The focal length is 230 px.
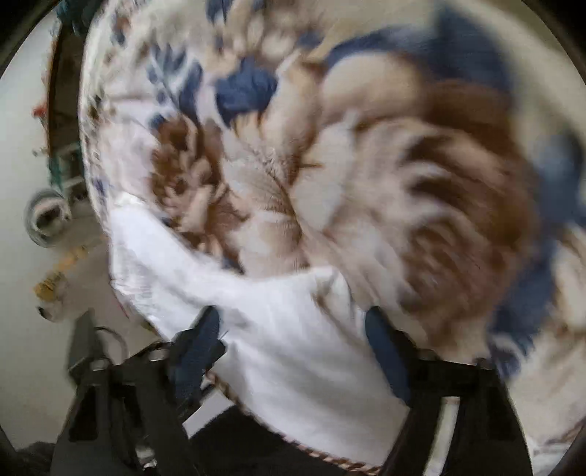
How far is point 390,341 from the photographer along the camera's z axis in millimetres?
80

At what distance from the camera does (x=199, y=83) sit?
167 millimetres

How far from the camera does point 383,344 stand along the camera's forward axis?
0.284 feet

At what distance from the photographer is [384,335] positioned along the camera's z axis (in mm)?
87

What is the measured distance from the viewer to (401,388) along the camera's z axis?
0.062m

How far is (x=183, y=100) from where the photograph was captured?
187mm

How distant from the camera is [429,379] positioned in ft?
0.180

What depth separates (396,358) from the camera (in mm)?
71
